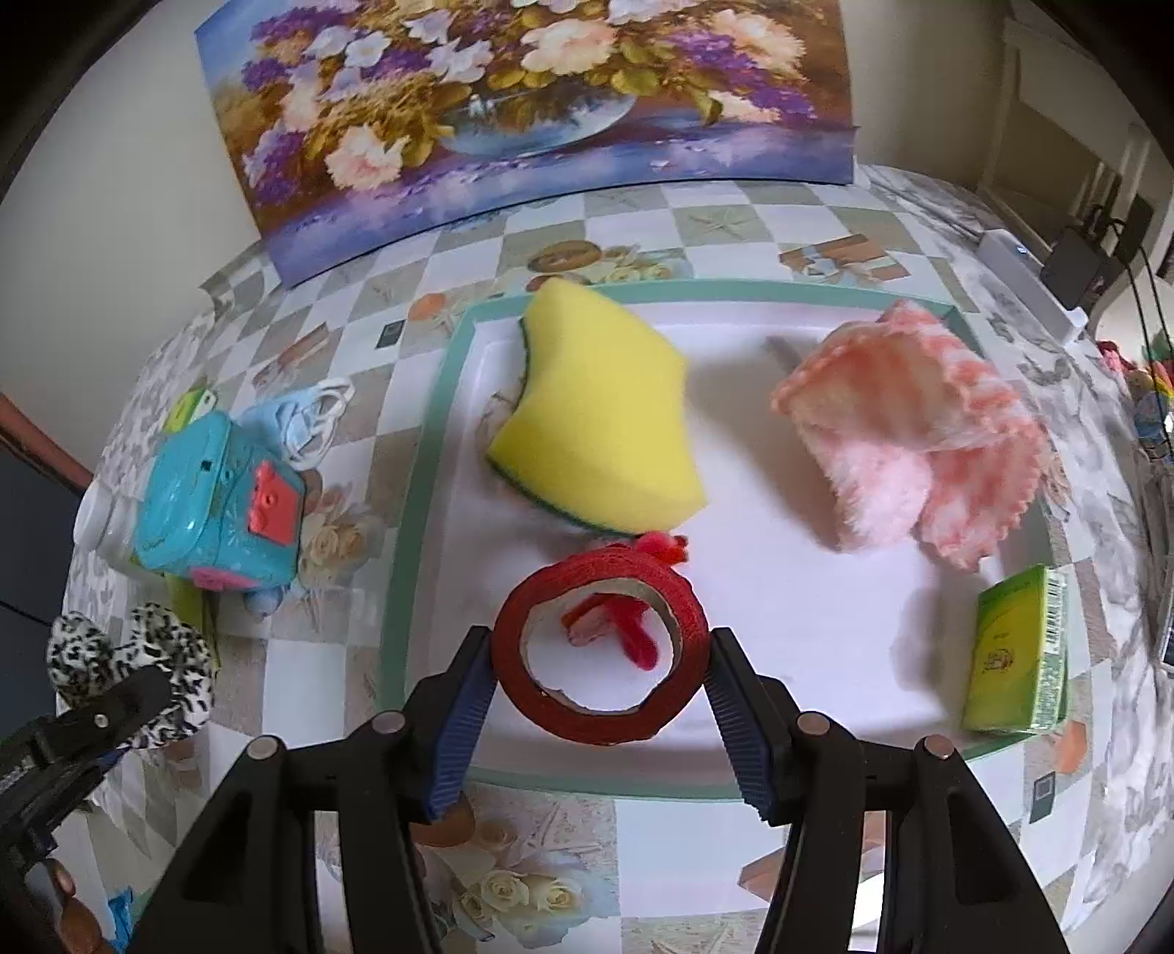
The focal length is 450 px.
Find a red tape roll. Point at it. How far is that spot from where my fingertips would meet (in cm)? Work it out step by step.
Where the fingertips would meet: at (598, 640), depth ≈ 12.9 cm
Red tape roll: at (548, 710), depth ≈ 10.8 cm
Ahead = object depth - fingertip depth = 10.8 - 12.9 = -2.1 cm
Right of the fingertips ≈ -1.3 cm
Down from the fingertips ≈ 1.3 cm
Distance = √(ahead² + right² + down²) = √((-2.1)² + (-1.3)² + 1.3²) = 2.8 cm
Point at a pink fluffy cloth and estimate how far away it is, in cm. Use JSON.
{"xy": [915, 432], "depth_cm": 9.9}
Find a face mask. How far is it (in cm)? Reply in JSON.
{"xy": [295, 425], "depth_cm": 24.7}
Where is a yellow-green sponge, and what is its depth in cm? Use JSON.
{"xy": [596, 442], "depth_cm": 13.9}
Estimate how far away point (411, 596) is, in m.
0.182
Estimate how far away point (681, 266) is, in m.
0.254
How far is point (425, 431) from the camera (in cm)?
20.5
